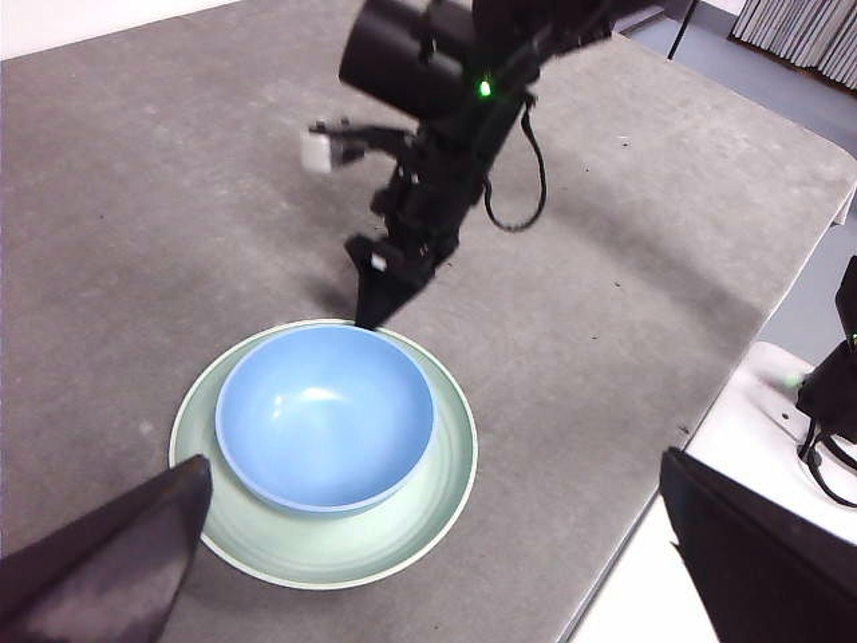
Question: TCP to the green plate at pixel x=308, y=552, side/vertical/depth components?
(A) left 3 in, up 8 in and forward 8 in
(B) left 3 in, down 8 in and forward 8 in
(C) right 3 in, down 8 in and forward 8 in
(D) right 3 in, up 8 in and forward 8 in
Answer: B

Question: Is the blue bowl at pixel x=326, y=411 less than 27 in from the gripper's fingertips?
(A) Yes
(B) No
Answer: A

